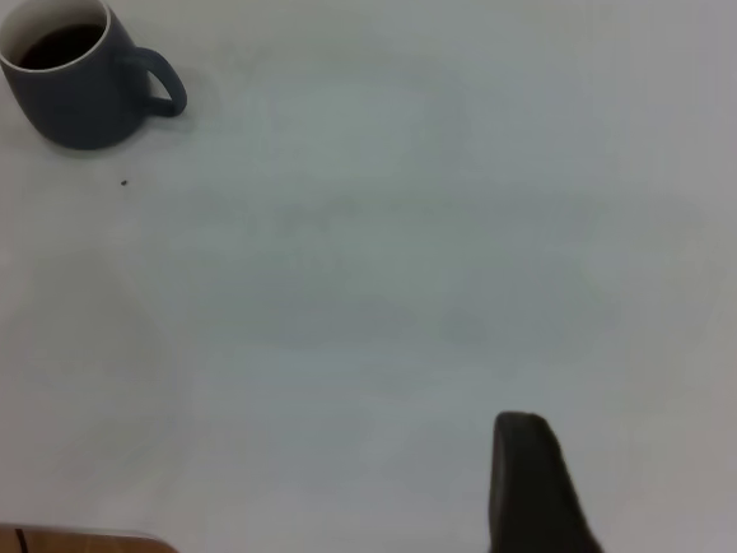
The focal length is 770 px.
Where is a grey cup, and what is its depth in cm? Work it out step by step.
Position in the image: (78, 86)
Edge pixels: (16, 100), (132, 42)
Size in the image = √((132 - 16)² + (100 - 42)²) = 130 px
True size ≈ 9.1 cm
Depth = focal length × true size / size in the image = 770 × 9.1 / 130 = 53.9 cm
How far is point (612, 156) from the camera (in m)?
0.583
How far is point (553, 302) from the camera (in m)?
0.522
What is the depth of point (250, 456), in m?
0.475
